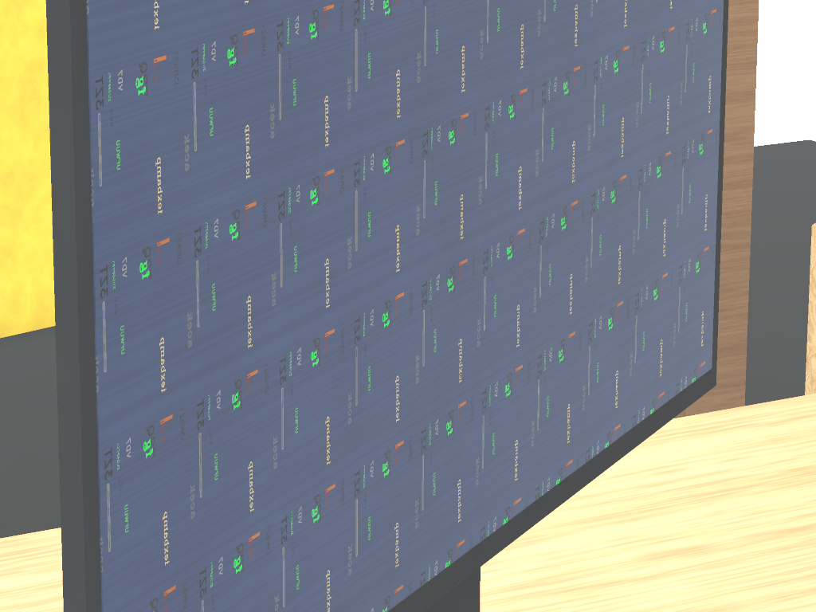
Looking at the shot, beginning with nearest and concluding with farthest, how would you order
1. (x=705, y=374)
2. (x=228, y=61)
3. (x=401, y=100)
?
(x=228, y=61), (x=401, y=100), (x=705, y=374)

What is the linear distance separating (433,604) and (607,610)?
1.208 ft

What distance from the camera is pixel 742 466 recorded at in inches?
67.60

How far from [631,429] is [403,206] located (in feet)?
0.947

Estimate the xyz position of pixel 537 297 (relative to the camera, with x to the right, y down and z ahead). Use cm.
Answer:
(5.3, -0.3, 116.5)

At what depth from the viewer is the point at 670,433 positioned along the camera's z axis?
178.1cm

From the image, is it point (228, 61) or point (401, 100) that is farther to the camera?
point (401, 100)

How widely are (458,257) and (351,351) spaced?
0.306 ft

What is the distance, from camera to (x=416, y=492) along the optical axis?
3.527 feet

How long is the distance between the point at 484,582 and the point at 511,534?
13.97 inches

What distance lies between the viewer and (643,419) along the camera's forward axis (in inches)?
51.22

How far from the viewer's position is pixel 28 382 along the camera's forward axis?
5128 millimetres

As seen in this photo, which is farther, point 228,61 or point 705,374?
point 705,374

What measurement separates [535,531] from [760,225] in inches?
189.37

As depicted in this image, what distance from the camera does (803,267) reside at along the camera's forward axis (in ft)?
19.617

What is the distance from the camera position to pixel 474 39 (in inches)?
42.40

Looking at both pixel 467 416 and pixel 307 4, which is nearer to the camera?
pixel 307 4

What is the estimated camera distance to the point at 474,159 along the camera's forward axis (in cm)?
109.0

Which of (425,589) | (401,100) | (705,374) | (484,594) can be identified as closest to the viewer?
(401,100)

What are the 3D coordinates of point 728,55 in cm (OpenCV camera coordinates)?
(31.4, -24.6, 278.9)

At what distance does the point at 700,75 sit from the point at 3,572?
1.586 ft

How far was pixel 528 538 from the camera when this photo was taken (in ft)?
5.217

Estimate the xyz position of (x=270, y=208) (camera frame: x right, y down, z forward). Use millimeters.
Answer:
(-45, -32, 940)
